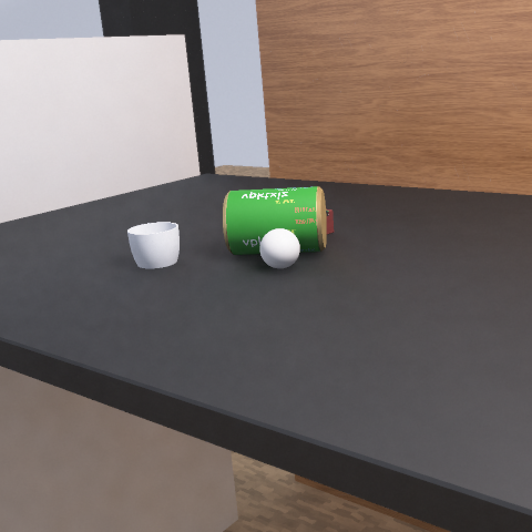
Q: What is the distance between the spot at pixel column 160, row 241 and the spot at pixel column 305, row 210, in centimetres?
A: 16.3
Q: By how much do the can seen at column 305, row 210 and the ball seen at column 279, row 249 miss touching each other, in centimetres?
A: 0.8
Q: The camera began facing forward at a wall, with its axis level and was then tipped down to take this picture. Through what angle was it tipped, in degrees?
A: 16
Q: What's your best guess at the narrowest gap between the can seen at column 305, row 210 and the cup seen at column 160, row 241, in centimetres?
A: 5.4
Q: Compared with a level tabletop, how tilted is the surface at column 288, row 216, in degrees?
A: 70
